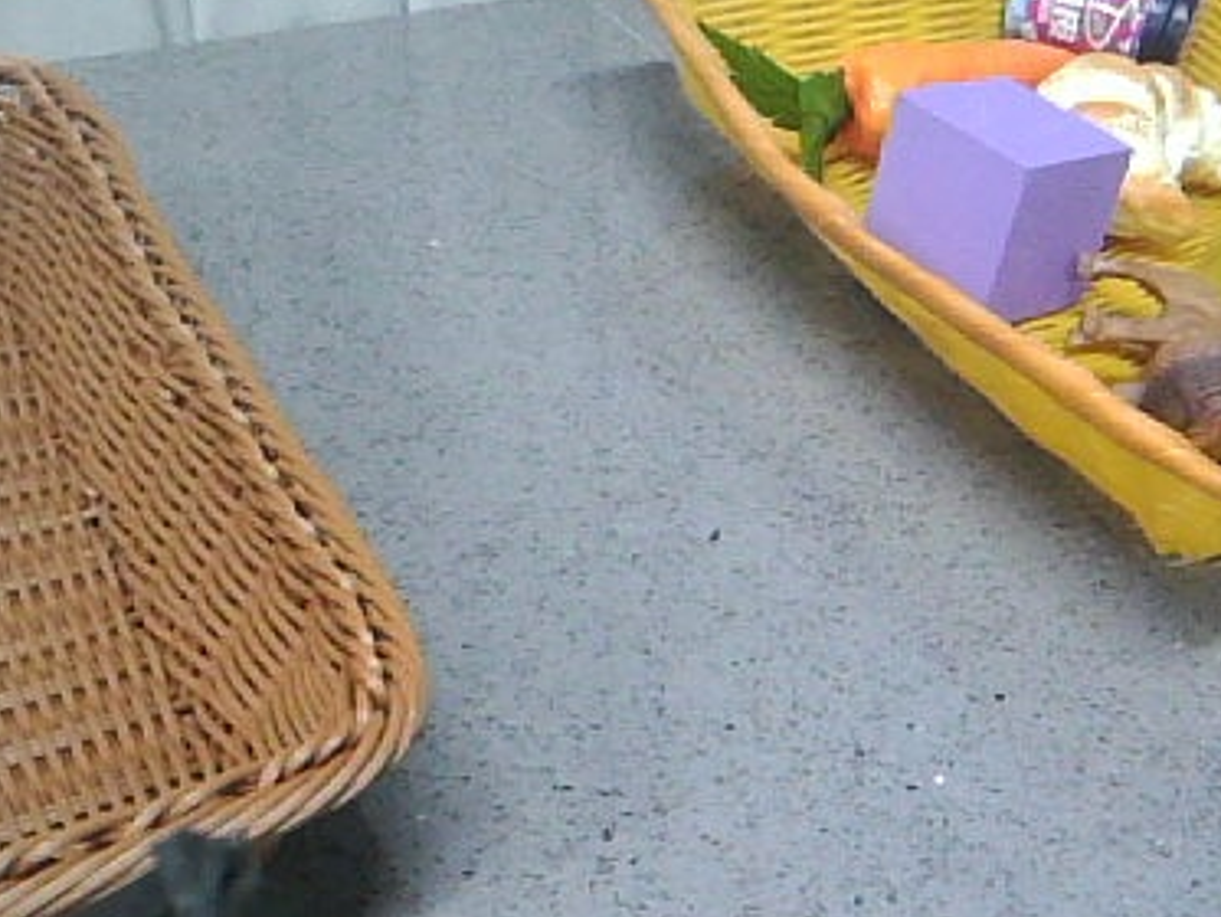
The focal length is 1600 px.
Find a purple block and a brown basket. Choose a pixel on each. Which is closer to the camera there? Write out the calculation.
Purple block: at (1000, 185), depth ≈ 51.4 cm
Brown basket: at (90, 617), depth ≈ 39.9 cm
Compare the depths: 39.9 < 51.4
Answer: brown basket
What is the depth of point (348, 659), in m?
0.325
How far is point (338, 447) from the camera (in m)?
0.484
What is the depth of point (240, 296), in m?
0.542
